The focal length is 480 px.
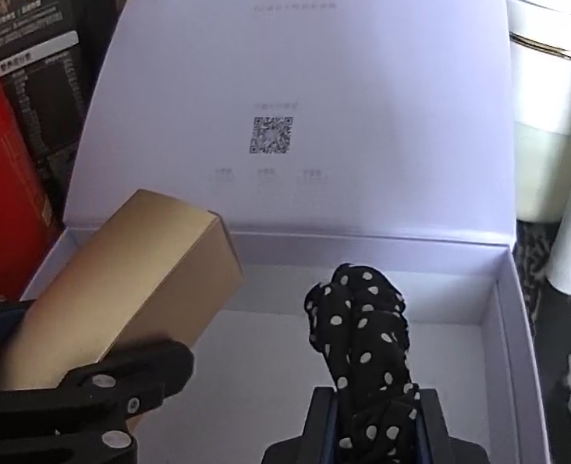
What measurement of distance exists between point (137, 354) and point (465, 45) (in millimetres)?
199

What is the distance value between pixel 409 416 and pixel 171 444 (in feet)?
0.444

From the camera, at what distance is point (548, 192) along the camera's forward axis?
0.826 feet

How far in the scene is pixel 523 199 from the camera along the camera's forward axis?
26.4cm

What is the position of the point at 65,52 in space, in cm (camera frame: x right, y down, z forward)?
(-13.6, -10.8, 25.4)

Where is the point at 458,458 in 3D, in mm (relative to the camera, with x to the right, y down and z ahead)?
(34, 47, 86)

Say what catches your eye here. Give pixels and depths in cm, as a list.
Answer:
- open white box [511, 337]: 17.3 cm

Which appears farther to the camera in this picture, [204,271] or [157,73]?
[157,73]

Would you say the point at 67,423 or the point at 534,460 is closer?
the point at 67,423

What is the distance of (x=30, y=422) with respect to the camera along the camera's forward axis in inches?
3.82

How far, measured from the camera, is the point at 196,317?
0.172m

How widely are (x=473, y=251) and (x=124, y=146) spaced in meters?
0.179

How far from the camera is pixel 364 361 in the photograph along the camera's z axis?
0.120 m

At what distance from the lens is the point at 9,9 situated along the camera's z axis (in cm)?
23.3

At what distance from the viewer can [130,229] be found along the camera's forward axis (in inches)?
6.81

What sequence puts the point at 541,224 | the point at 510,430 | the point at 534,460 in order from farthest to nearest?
the point at 541,224, the point at 510,430, the point at 534,460

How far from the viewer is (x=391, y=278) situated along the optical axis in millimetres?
215
